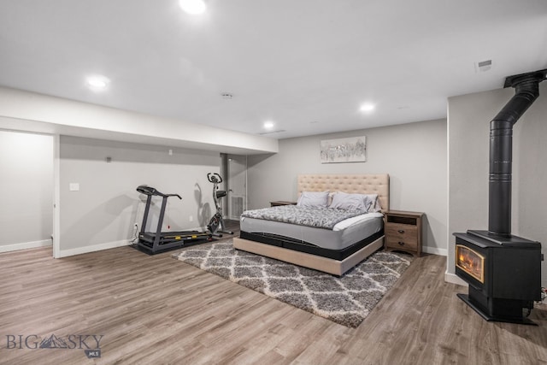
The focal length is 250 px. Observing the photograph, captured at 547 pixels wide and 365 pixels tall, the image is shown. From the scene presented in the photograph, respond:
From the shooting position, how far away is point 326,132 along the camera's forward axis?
578 centimetres

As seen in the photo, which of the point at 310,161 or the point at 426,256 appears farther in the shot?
the point at 310,161

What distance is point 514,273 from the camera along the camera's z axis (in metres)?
2.34

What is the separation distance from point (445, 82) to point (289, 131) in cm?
327

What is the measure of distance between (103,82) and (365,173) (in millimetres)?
4715

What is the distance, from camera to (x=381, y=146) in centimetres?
517

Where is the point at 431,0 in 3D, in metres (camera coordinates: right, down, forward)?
(0.96, -1.11, 1.54)

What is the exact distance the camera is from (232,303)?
2.73 m

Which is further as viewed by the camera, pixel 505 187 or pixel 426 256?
pixel 426 256

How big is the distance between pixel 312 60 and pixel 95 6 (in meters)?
1.66

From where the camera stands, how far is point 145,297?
283cm

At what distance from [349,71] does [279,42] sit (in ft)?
2.95

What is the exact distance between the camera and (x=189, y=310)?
8.43ft

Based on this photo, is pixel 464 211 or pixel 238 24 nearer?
pixel 238 24

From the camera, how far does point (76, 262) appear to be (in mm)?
3990

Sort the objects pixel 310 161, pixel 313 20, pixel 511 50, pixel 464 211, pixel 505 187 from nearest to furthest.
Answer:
pixel 313 20, pixel 511 50, pixel 505 187, pixel 464 211, pixel 310 161

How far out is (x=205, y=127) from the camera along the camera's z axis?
201 inches

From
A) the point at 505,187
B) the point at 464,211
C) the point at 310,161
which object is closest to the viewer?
the point at 505,187

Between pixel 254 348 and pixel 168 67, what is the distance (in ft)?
8.73

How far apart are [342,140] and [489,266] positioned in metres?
3.77

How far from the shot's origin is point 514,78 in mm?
2633

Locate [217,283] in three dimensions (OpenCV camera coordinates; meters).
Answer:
(-0.72, 1.29, 3.23)

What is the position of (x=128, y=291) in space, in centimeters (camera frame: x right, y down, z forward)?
(-171, 129, 298)
